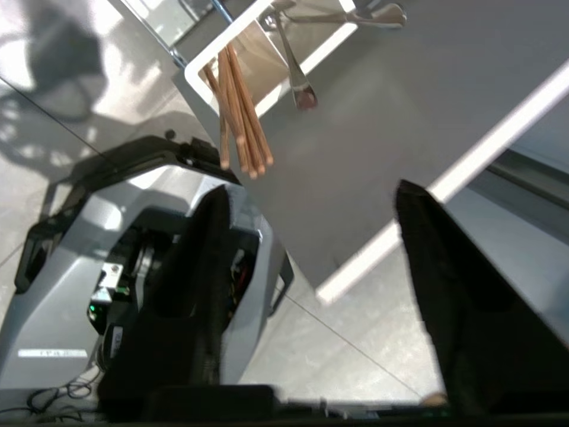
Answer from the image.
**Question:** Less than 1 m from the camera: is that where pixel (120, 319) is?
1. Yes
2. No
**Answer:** 1

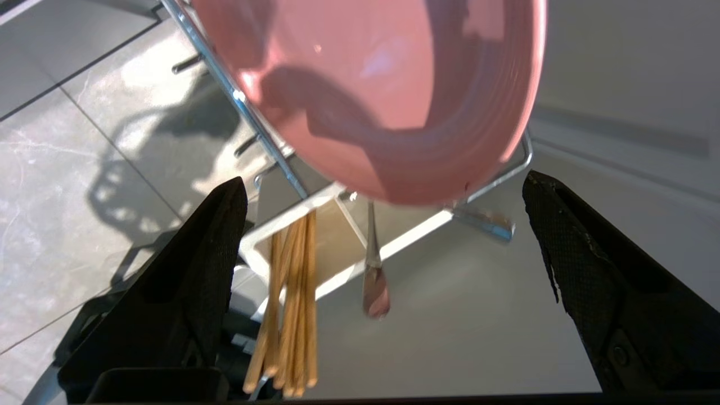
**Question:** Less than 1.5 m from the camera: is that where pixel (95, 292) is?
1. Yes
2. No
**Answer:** 1

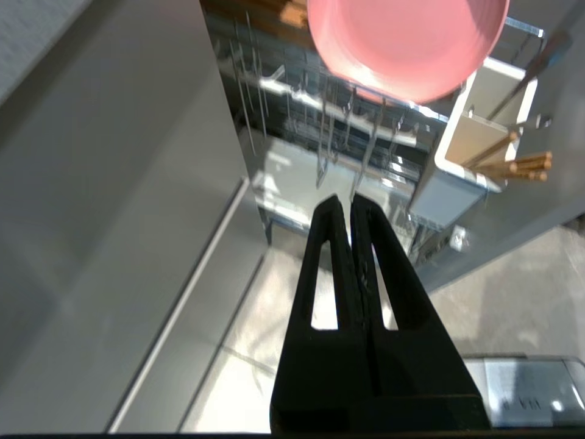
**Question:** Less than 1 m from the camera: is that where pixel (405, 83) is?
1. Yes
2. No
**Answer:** 1

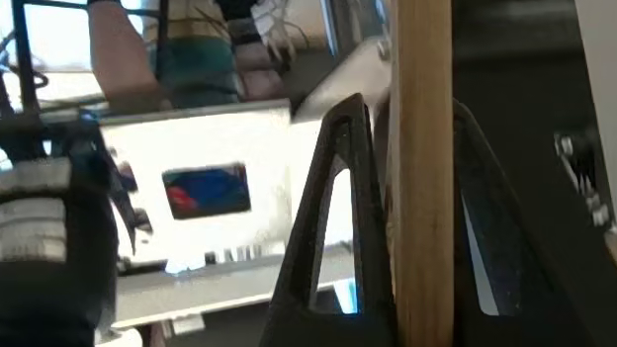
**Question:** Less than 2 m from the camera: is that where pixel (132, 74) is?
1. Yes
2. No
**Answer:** 1

